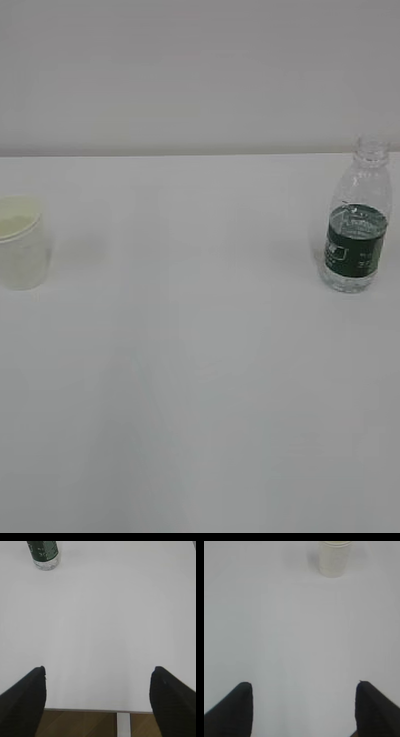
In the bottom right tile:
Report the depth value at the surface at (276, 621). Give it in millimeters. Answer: about 387 mm
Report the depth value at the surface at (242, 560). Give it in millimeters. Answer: about 470 mm
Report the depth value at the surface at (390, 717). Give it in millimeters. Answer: about 86 mm
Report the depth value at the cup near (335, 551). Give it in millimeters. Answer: about 390 mm
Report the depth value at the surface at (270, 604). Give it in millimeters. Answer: about 408 mm
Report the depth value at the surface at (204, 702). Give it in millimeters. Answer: about 314 mm
